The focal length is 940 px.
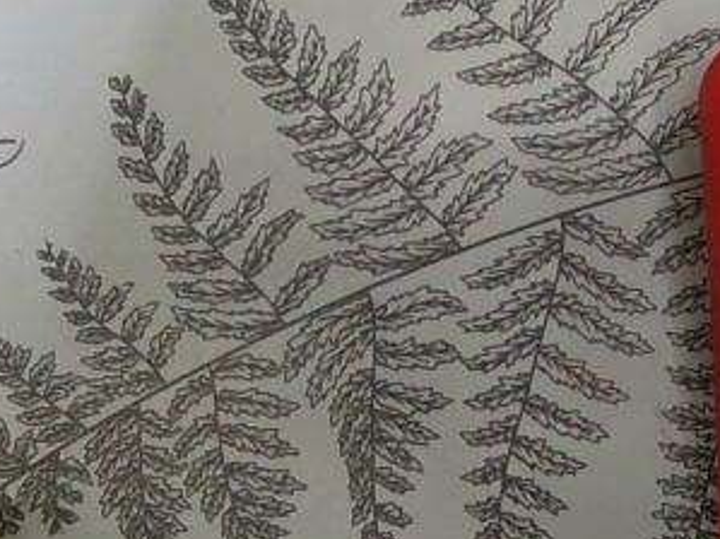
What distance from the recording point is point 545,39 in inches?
4.16

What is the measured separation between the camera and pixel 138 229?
109mm

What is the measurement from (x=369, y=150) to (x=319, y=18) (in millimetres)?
17

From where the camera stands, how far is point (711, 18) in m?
0.10

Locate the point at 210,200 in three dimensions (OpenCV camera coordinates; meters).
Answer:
(-0.017, -0.008, 0.108)

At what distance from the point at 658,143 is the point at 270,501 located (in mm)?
59

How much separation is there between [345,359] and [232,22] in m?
0.04

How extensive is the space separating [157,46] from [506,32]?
4.1cm

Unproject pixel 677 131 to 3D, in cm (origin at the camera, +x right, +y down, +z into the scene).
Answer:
(3.6, -1.6, 10.3)

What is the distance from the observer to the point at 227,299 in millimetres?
107

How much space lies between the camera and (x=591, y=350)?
0.335ft

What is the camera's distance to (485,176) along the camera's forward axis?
105 millimetres

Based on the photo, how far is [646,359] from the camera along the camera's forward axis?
0.333 ft

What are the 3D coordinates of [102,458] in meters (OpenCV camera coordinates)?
(-0.028, 0.021, 0.107)

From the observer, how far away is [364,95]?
0.11m

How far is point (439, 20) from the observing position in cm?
10.7

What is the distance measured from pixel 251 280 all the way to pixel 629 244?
0.04 m
